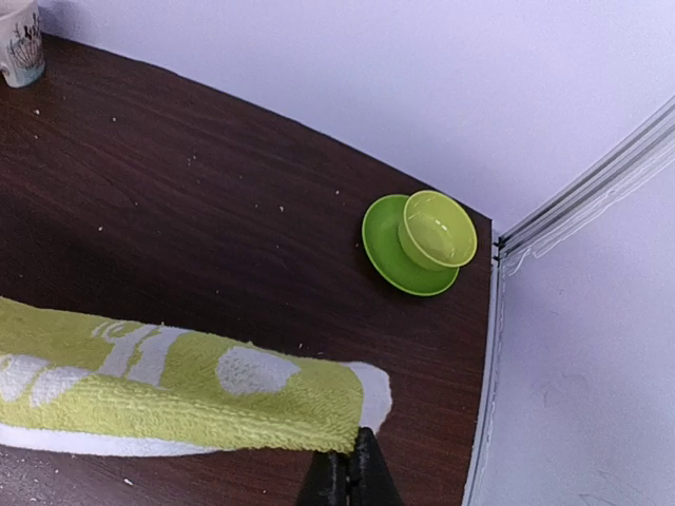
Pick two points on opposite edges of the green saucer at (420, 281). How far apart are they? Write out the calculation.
Real size ≈ 14.6 cm
Edge pixels: (371, 204), (435, 294)
Size in the image = √((435 − 371)² + (294 − 204)²) = 110 px
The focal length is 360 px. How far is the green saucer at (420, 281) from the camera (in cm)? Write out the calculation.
Depth = focal length × real size ÷ size in the image = 360 × 14.6 ÷ 110 = 47.8 cm
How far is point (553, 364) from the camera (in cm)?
40.5
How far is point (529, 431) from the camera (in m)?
0.385
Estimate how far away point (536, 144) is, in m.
0.440
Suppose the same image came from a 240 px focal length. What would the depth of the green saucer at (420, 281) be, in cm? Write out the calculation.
Depth = focal length × real size ÷ size in the image = 240 × 14.6 ÷ 110 = 31.9 cm
